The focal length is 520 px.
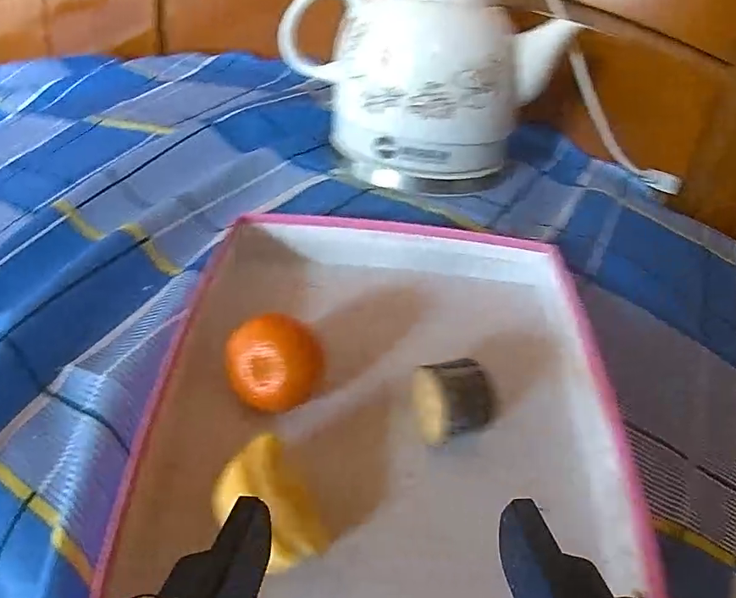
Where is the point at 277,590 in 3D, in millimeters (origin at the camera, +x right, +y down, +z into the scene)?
(-33, 102, 161)

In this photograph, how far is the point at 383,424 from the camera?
0.733ft

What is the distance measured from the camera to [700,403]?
256 mm

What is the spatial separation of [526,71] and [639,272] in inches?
6.90

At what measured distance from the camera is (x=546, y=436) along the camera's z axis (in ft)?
0.733

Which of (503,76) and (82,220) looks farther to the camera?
(503,76)

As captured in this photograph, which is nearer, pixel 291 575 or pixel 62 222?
pixel 291 575

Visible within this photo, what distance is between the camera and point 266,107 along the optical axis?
0.481 meters

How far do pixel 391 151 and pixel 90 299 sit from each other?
0.236m

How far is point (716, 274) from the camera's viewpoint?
0.372m

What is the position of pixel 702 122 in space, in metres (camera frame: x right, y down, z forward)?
(0.328, -0.189, 0.422)

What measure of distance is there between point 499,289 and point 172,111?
16.14 inches

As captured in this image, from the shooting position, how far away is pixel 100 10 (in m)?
0.731

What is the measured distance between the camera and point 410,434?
0.220 metres

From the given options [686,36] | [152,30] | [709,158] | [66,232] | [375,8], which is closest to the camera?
[66,232]

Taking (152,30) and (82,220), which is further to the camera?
(152,30)

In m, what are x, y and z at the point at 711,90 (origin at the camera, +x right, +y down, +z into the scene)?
(0.330, -0.219, 0.401)

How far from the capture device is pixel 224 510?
0.535 feet

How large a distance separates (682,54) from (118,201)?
0.513 metres

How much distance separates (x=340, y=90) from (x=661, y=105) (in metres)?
0.316

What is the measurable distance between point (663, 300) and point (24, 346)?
0.398m

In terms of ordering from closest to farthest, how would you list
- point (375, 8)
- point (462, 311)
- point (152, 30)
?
point (462, 311), point (375, 8), point (152, 30)

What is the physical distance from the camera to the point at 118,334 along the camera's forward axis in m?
0.256
